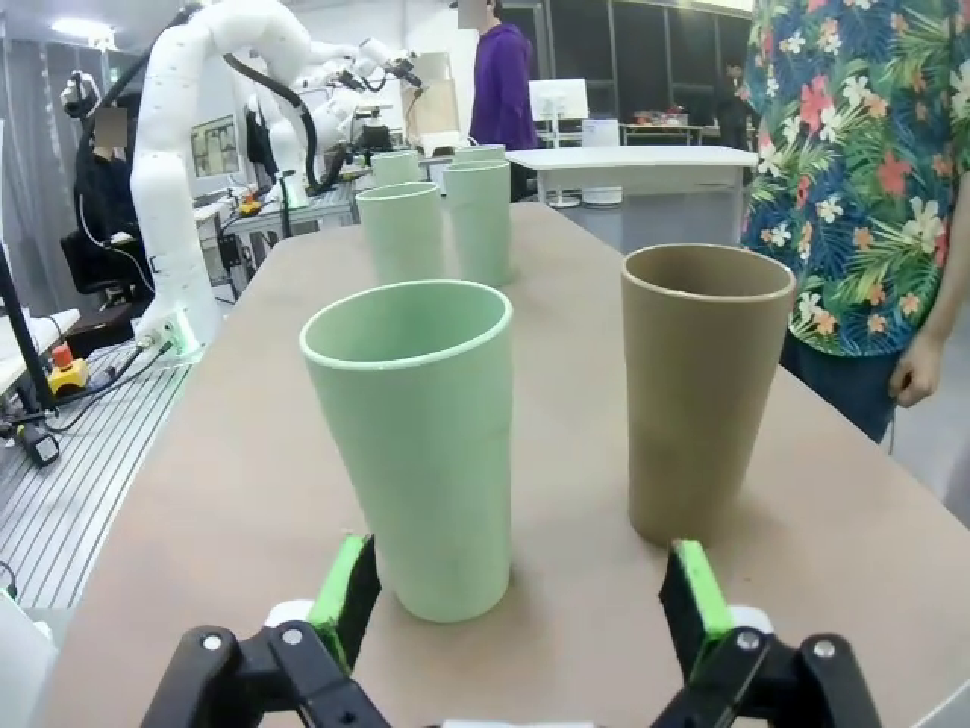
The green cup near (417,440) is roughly 7 centimetres across.
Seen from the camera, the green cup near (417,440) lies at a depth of 20 centimetres.
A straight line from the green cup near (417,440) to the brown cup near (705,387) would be 13 centimetres long.
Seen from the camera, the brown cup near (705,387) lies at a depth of 24 centimetres.
